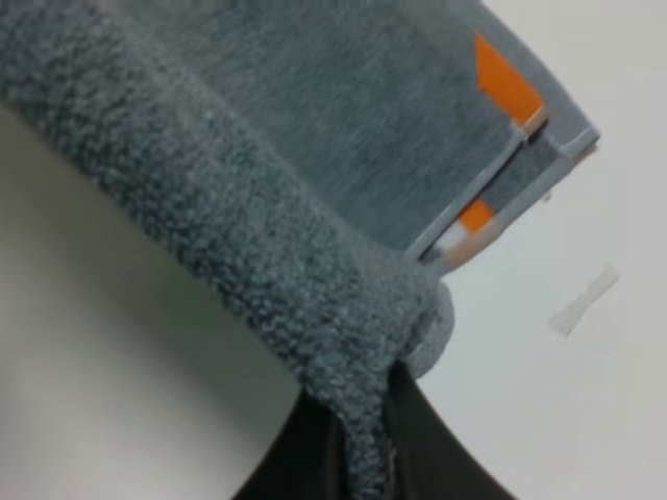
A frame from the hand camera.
Does the point at (560, 307) lie beyond 6 inches of the camera?
A: Yes B: No
A
what depth is the point at (34, 398) at
A: 4 inches B: 10 inches C: 7 inches D: 3 inches
B
Depth of the point at (444, 272) from the viewer?
A: 11 inches B: 23 inches
A
Distance from camera to the point at (610, 113): does it exceed 16 inches?
A: No B: Yes
A
i need the depth for the point at (589, 470)
A: 11 inches B: 17 inches
A
What is the distance between the camera and the point at (650, 473)?
A: 21 inches B: 40 inches C: 11 inches D: 6 inches
C
depth from camera for the point at (616, 114)
A: 8 inches B: 33 inches C: 20 inches D: 12 inches
D
